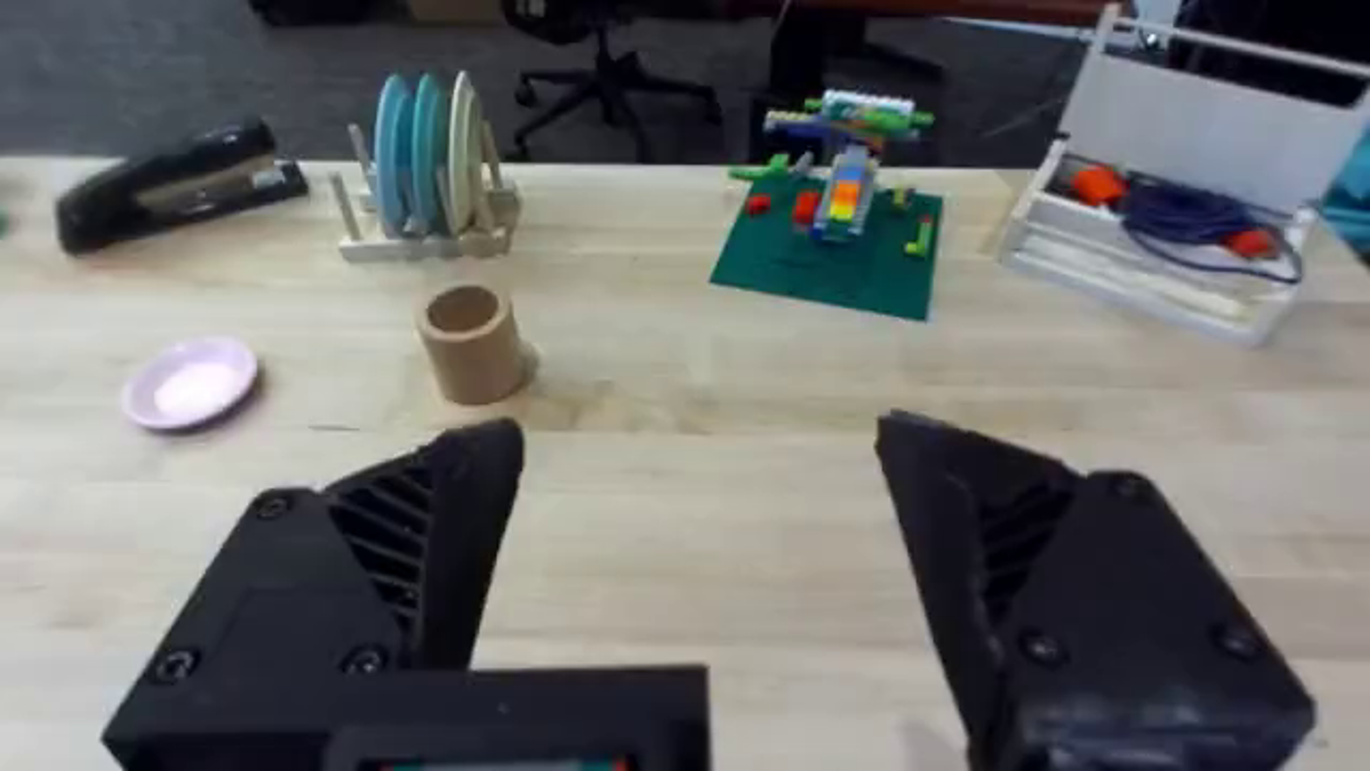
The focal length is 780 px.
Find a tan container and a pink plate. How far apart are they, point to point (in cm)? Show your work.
Tan container: at (465, 341), depth ≈ 46.3 cm
Pink plate: at (191, 384), depth ≈ 51.1 cm
Difference across the image ≈ 19.5 cm
Depth difference = 51.1 − 46.3 = 4.8 cm
Total distance = √(difference across the image² + depth difference²) = √(19.5² + 4.8²) = 20.1 cm
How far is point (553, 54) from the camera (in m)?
2.839
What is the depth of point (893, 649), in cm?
39.0
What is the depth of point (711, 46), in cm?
287.0
